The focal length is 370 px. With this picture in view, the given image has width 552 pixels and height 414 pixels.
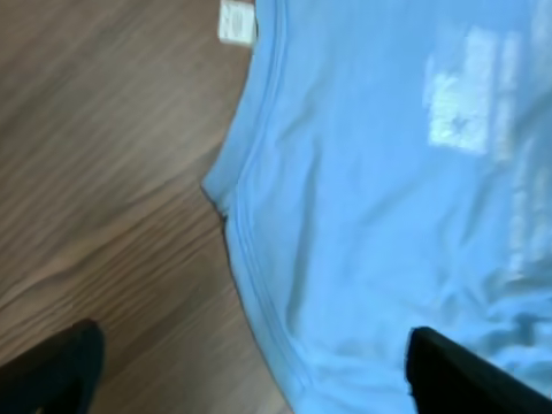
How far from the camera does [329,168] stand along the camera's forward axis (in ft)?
0.87

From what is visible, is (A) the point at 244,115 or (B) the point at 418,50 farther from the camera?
(B) the point at 418,50

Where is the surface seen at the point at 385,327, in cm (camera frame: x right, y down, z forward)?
(8.1, 8.9, 28.0)

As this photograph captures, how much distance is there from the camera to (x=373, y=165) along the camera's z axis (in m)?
0.28

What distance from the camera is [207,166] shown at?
245mm

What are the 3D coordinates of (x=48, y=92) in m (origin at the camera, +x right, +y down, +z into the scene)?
(-0.139, -0.070, 0.220)

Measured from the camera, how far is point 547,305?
31.6cm

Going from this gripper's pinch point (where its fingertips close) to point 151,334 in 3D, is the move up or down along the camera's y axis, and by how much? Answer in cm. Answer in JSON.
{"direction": "down", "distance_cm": 4.9}

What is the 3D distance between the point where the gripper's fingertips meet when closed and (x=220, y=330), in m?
0.17

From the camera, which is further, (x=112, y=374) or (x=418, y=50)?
(x=418, y=50)

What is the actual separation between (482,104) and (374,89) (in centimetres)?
9.2

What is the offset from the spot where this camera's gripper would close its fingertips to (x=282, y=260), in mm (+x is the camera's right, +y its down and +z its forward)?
(10, 3, 164)

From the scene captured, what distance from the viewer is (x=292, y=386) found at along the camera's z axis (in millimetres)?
261

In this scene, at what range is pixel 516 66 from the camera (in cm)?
30.3

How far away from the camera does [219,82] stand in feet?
0.81

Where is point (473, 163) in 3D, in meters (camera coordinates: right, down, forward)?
(0.152, -0.033, 0.296)

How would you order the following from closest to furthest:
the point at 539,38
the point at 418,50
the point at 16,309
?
1. the point at 16,309
2. the point at 418,50
3. the point at 539,38

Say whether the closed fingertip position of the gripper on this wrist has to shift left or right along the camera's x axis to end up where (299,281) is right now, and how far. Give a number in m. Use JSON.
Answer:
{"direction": "right", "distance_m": 0.022}

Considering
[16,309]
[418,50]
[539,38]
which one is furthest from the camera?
[539,38]

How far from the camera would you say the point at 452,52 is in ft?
0.95

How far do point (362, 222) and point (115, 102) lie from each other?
18.6 centimetres

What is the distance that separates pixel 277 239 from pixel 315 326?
0.07m

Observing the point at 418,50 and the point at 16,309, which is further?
the point at 418,50

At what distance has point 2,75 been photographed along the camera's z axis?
214mm

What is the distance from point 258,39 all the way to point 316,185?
0.350 feet

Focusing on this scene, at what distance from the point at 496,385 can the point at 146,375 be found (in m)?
0.23

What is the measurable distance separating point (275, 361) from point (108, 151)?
0.586 ft
